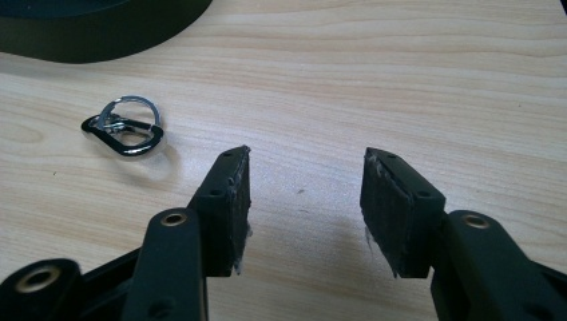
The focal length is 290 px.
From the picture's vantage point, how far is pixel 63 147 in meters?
0.144

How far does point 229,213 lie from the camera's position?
0.237 ft

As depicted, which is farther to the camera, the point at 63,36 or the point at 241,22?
the point at 241,22

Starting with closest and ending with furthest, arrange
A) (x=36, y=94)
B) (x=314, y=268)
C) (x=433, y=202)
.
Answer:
1. (x=433, y=202)
2. (x=314, y=268)
3. (x=36, y=94)

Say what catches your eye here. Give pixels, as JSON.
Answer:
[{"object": "carabiner keyring", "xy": [125, 134]}]

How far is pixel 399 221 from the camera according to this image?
2.95 inches

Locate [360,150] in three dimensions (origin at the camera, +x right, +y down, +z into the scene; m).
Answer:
(0.037, -0.005, 0.138)

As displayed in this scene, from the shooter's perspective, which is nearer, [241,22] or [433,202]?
[433,202]

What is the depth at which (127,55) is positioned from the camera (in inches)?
6.85

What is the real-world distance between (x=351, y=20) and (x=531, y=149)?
0.396ft

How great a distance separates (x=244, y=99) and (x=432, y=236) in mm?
113

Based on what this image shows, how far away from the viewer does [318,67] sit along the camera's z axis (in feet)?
0.539

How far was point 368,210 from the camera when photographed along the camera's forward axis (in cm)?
9.7

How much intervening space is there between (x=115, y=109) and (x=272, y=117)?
8.4cm

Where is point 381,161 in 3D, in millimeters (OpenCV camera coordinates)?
(30, 0, 87)

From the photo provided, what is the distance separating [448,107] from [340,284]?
10.5cm

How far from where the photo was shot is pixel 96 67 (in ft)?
0.559

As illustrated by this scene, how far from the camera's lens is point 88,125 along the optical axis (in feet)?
0.450
